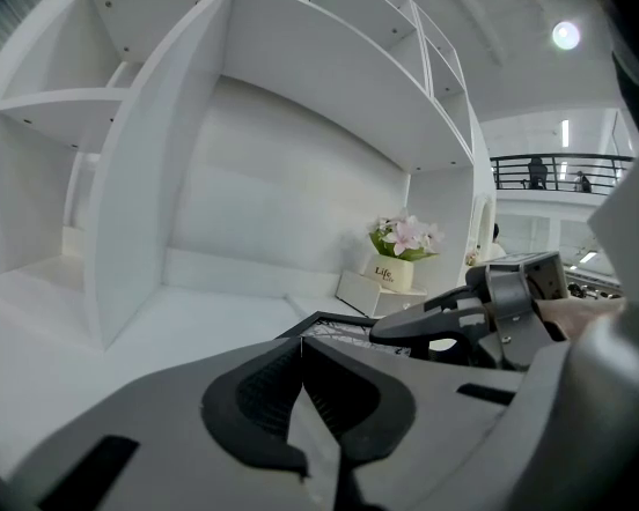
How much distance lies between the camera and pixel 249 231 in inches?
14.88

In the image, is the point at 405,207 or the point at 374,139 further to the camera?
the point at 405,207

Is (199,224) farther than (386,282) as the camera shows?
No

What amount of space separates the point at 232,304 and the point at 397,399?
0.325m

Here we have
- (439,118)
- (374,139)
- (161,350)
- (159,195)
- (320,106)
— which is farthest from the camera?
(374,139)

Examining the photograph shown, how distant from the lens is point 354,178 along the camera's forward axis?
0.495 m

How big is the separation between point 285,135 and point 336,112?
14.7 centimetres

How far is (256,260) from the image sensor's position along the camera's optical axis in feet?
1.289

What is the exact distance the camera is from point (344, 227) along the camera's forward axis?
19.81 inches

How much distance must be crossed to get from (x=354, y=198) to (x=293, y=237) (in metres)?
0.225

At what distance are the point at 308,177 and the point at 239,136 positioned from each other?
7.70 inches

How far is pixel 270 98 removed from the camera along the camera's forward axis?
1.106 ft

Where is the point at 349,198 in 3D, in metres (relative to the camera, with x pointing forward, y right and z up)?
(0.496, 0.087, 0.166)

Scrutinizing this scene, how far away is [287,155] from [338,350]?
43.4cm

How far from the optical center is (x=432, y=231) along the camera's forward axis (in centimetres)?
42.0

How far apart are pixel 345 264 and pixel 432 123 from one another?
438mm

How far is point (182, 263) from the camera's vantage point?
290 millimetres

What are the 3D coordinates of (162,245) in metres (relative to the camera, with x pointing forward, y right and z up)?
(0.253, -0.292, 0.018)

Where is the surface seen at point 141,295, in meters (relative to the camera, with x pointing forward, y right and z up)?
(0.180, -0.261, -0.061)

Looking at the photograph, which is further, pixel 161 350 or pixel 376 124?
pixel 376 124

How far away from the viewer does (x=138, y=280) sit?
0.166 m

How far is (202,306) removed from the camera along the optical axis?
25.7cm

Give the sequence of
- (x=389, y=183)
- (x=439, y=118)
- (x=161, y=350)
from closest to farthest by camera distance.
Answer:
(x=161, y=350), (x=439, y=118), (x=389, y=183)
